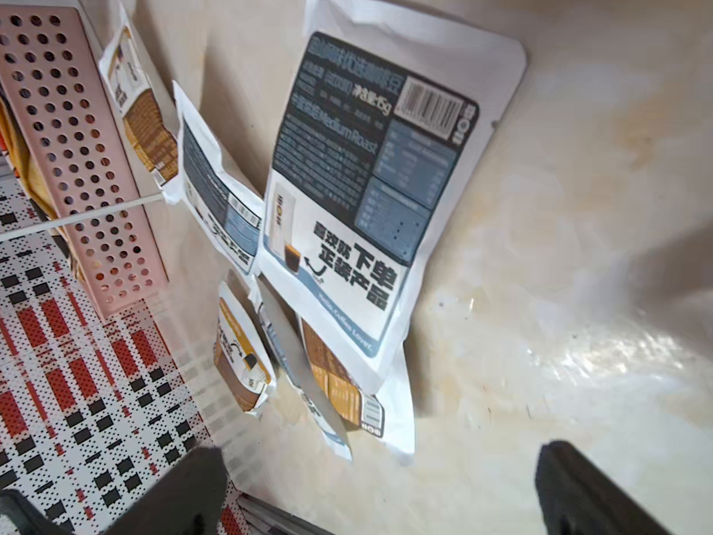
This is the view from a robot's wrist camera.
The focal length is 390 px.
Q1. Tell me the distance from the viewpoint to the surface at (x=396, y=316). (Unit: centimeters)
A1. 14.9 cm

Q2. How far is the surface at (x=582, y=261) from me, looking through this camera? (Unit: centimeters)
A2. 11.2 cm

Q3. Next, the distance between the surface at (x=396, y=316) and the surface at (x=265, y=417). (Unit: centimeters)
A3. 32.7 cm

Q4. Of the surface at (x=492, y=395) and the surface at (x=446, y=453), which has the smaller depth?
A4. the surface at (x=492, y=395)

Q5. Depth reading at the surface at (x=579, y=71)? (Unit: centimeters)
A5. 9.4 cm

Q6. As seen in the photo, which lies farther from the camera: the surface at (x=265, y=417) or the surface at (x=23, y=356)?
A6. the surface at (x=23, y=356)

